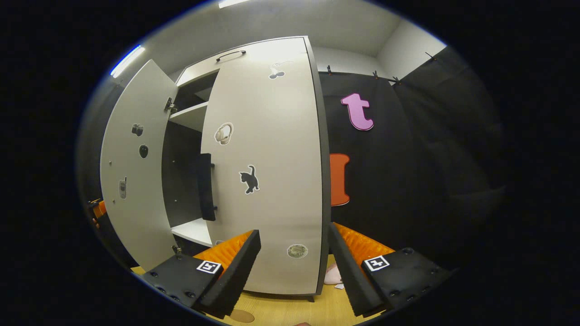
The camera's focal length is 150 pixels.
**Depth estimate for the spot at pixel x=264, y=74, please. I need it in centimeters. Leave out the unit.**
27.7

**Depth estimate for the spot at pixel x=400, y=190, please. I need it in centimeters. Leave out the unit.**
61.1

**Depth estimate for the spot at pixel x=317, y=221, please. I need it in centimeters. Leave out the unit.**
24.7

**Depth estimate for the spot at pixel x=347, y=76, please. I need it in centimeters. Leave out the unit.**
67.5

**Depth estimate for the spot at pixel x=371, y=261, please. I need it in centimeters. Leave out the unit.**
6.1

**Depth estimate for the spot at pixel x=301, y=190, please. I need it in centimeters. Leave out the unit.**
25.1

